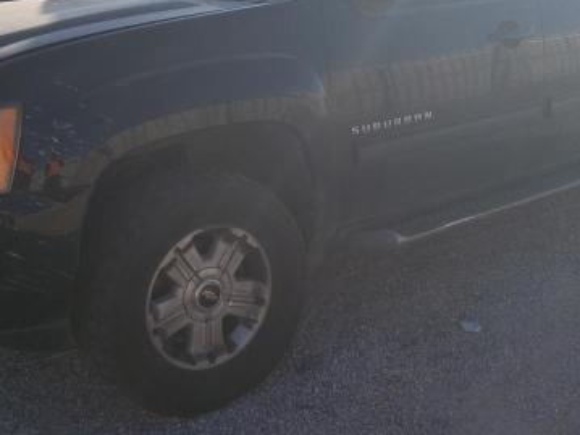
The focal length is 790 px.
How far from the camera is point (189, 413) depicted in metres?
2.88

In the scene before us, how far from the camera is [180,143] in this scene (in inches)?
106

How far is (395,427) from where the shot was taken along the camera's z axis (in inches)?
112

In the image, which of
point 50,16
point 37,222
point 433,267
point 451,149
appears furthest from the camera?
point 433,267

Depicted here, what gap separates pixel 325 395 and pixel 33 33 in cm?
169

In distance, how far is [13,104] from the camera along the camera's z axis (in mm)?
2382

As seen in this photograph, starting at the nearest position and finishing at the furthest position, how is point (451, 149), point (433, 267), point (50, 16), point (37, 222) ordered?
point (37, 222)
point (50, 16)
point (451, 149)
point (433, 267)

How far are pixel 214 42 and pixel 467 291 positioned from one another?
6.20ft

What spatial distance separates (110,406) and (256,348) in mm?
583

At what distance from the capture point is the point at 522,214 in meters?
4.88

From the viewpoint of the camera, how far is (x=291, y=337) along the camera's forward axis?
3.12 meters

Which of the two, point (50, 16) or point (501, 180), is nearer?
point (50, 16)

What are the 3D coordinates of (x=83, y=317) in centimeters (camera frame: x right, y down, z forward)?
(-68, 33, 265)

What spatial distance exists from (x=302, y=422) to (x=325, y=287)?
117 centimetres

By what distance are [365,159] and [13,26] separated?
141 cm

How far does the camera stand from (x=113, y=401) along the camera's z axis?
3.05 m

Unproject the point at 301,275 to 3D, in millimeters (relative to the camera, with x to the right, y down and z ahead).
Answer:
(43, 220, 3055)

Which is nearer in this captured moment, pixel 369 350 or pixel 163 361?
pixel 163 361

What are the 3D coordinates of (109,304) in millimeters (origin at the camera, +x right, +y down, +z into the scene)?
(-579, 277, 2571)

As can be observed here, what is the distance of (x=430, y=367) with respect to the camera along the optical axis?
3227mm

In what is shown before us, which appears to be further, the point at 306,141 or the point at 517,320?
the point at 517,320

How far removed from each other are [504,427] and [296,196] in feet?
3.69

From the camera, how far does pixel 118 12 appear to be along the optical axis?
2.89 meters
